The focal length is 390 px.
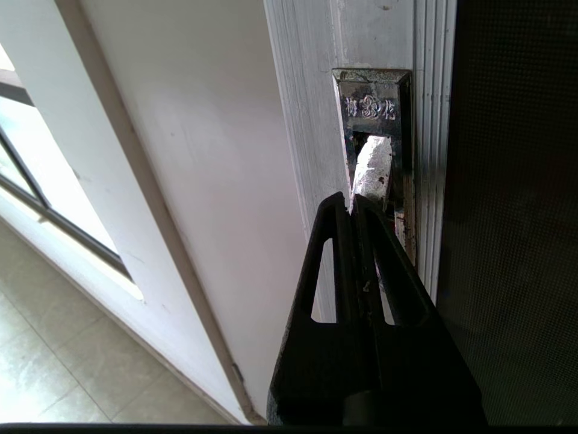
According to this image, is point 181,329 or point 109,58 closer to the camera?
point 109,58

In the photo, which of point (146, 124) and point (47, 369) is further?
point (47, 369)

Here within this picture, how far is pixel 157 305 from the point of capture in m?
1.270

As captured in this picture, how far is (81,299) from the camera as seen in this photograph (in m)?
2.216

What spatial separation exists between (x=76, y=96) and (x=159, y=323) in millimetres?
860

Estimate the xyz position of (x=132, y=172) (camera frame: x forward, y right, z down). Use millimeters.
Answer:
(803, -312, -89)

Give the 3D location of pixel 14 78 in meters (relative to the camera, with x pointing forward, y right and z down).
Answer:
(1.159, -0.776, -0.394)

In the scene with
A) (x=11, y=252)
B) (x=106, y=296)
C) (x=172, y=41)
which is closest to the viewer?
(x=172, y=41)

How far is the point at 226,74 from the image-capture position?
47.9 centimetres

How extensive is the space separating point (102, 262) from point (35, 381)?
732mm

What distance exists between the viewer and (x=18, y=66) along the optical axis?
3.003 ft

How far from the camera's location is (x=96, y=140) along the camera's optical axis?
2.729ft

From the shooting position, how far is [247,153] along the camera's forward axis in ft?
1.767

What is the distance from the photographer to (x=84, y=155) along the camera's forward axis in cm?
94.6

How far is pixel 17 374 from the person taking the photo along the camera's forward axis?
188.6cm

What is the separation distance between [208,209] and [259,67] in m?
0.345

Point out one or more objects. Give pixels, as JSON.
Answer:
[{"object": "door glass", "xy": [568, 211]}, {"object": "pale latch tongue", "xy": [373, 166]}, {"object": "recessed metal latch plate", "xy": [373, 108]}]

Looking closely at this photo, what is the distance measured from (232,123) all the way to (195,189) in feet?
0.729
